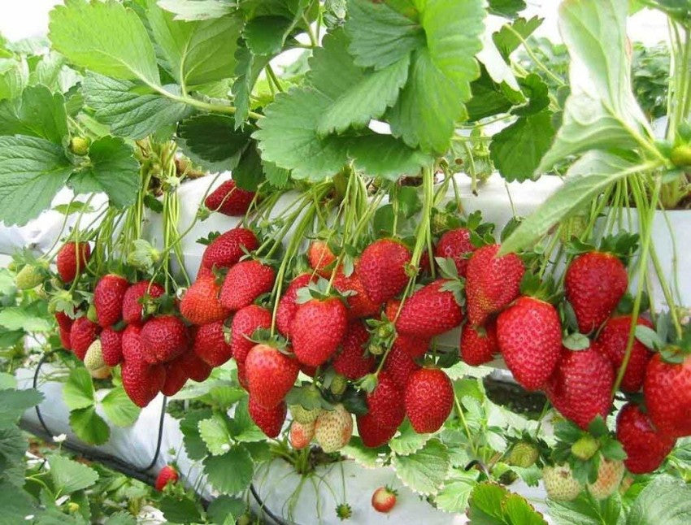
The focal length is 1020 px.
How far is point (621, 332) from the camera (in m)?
0.49
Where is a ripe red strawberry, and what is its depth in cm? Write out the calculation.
Location: (530, 340)
Edge pixels: (527, 297), (533, 389)
Size in the image = √((533 − 527)² + (389 − 297)²) = 92 px
Actual size ≈ 4.5 cm
Depth = focal length × actual size / size in the image = 1020 × 4.5 / 92 = 49.9 cm
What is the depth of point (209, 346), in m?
0.65
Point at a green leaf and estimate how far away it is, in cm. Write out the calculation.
Location: (131, 106)
Edge pixels: (84, 93), (189, 115)
Size in the image = √((189 − 84)² + (115 − 93)²) = 107 px
Actual size ≈ 6.4 cm
Depth = focal length × actual size / size in the image = 1020 × 6.4 / 107 = 61.0 cm
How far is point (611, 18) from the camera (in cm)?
44.1
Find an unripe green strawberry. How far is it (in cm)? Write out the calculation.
Location: (333, 429)
Edge pixels: (325, 452), (342, 405)
Size in the image = √((342 − 325)² + (452 − 405)²) = 50 px
Actual size ≈ 2.9 cm
Depth = focal length × actual size / size in the image = 1020 × 2.9 / 50 = 59.2 cm
